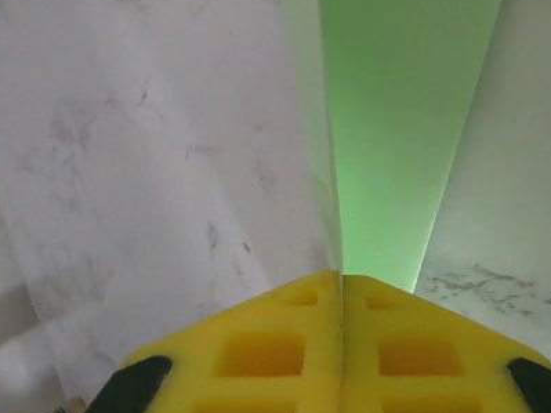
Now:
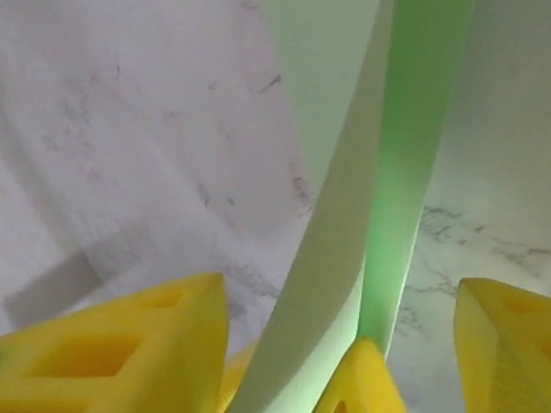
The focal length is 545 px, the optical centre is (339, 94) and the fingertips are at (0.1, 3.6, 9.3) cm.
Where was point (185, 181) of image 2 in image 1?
[192, 221]
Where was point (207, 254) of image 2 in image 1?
[197, 301]
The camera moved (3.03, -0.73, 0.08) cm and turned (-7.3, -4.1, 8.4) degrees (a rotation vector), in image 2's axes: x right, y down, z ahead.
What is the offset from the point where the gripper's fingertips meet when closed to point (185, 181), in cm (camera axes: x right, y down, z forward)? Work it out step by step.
In image 1: (192, 221)
Lens distortion: small
Corrected for the turn = (192, 221) rotated by (7.3, 4.1, -8.4) degrees = (250, 165)
Parallax in x = 250 - 185 = 65 px
Pixels from centre = 250 - 339 = -89 px
Depth = (focal length * move right - pixels from centre * move ahead) / parallax = (545 * 3.03 - (-89) * 0.08) / 65 = (1651.35 - (-7.12)) / 65 = 1658.47 / 65 = 25.5 cm
Right of the camera = (x - centre x) * depth / focal length = (185 - 339) * 25.5 / 545 = -7.2 cm
Down from the camera = (y - centre y) * depth / focal length = (181 - 94) * 25.5 / 545 = 4.1 cm
Offset = (right, down, depth) - fingertips = (-7.2, 4.1, 25.5) - (0.1, 3.6, 9.3) = (-7.3, 0.5, 16.2) cm
Between the fingers? no
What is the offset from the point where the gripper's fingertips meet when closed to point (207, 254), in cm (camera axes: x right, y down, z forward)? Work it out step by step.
In image 1: (197, 301)
Lens distortion: small
Corrected for the turn = (197, 301) rotated by (7.3, 4.1, -8.4) degrees = (268, 237)
Parallax in x = 268 - 207 = 61 px
Pixels from centre = 268 - 339 = -71 px
Depth = (focal length * move right - pixels from centre * move ahead) / parallax = (545 * 3.03 - (-71) * 0.08) / 61 = (1651.35 - (-5.68)) / 61 = 1657.03 / 61 = 27.2 cm
Right of the camera = (x - centre x) * depth / focal length = (207 - 339) * 27.2 / 545 = -6.6 cm
Down from the camera = (y - centre y) * depth / focal length = (254 - 94) * 27.2 / 545 = 8.0 cm
Offset = (right, down, depth) - fingertips = (-6.6, 8.0, 27.2) - (0.1, 3.6, 9.3) = (-6.7, 4.4, 17.9) cm
Between the fingers? no
